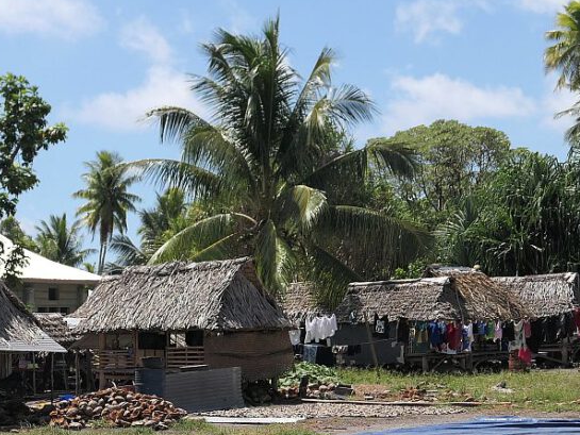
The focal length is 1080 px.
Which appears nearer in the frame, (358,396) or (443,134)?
(358,396)

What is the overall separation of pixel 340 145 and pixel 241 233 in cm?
552

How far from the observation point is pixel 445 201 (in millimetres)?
52789

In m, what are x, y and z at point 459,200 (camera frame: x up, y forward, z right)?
(0.71, 45.49, 7.09)

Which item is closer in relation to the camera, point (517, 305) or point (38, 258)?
point (517, 305)

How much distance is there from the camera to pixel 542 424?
48.3 feet

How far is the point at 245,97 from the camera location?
28898 mm

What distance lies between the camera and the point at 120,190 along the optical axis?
2212 inches

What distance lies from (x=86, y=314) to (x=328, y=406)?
6.62 metres

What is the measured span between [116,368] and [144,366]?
0.70 metres

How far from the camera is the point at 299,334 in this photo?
1287 inches

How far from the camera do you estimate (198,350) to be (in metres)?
22.9

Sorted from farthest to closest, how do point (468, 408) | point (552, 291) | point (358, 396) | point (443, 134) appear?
point (443, 134) → point (552, 291) → point (358, 396) → point (468, 408)

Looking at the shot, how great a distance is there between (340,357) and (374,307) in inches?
83.9

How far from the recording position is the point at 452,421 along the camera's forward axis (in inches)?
655

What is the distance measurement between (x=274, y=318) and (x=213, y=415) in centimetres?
454

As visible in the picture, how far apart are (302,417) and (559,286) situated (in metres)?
17.9

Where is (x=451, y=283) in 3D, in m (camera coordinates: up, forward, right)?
(-1.87, 30.62, 4.57)

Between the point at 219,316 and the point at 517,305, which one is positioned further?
the point at 517,305

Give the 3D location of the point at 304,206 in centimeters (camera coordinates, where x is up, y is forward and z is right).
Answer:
(27, 2739, 38)

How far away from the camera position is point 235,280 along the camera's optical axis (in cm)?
2282

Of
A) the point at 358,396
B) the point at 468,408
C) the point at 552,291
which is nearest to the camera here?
the point at 468,408

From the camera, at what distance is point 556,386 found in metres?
22.9
